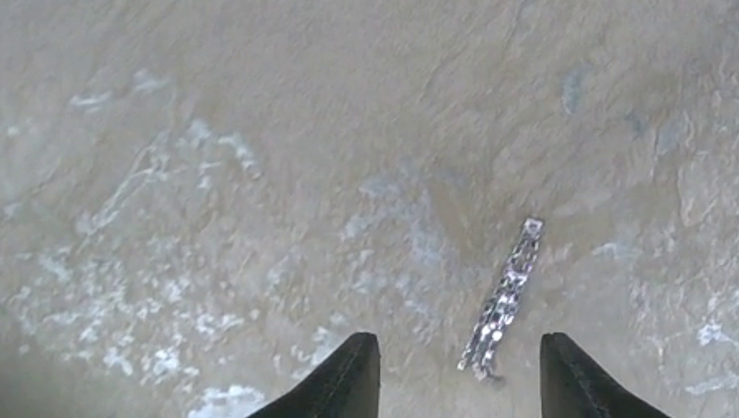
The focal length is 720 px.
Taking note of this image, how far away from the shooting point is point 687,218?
0.579 feet

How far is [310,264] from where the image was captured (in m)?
0.20

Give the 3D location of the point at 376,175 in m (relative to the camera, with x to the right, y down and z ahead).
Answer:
(0.002, -0.009, 0.190)

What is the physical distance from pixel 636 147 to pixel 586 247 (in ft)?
0.09

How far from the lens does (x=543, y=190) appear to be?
0.18 metres

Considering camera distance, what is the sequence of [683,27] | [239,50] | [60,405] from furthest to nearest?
[60,405] > [239,50] > [683,27]

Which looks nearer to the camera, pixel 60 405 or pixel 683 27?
pixel 683 27

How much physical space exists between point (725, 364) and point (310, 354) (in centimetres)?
11.4

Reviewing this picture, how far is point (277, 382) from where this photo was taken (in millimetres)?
205

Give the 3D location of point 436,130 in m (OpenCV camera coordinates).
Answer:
(0.018, -0.020, 0.186)

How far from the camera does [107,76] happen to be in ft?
0.66

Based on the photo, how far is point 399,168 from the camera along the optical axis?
0.19 m

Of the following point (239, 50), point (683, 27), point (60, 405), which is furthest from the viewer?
point (60, 405)

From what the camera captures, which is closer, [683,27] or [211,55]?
[683,27]

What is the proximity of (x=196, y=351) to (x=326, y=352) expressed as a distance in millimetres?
37

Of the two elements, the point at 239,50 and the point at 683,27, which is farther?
the point at 239,50

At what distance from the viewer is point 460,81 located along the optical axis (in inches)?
7.19

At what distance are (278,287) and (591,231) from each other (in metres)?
0.09

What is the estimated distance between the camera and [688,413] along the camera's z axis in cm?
18.4

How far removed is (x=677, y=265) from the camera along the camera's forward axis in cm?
17.9

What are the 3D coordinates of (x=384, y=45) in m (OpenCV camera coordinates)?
(0.004, -0.041, 0.185)

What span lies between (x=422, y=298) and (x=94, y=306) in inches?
3.66

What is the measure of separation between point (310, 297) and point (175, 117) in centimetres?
5.9
